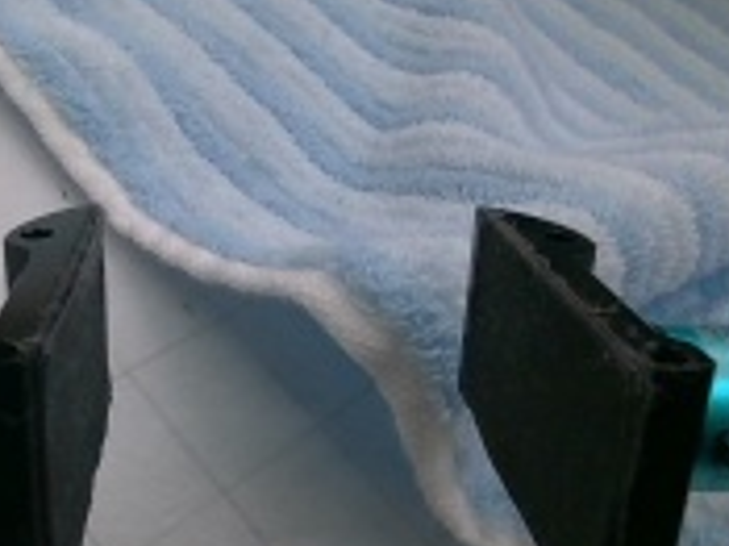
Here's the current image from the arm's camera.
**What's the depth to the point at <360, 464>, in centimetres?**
I'd say 14 cm.

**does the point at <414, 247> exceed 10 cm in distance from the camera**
Yes.

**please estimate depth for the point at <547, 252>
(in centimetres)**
About 10 cm from the camera.

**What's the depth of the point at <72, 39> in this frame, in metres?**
Looks like 0.18 m.

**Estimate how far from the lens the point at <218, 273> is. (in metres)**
Maybe 0.15 m.

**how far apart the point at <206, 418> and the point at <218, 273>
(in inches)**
About 1 in, straight-line.

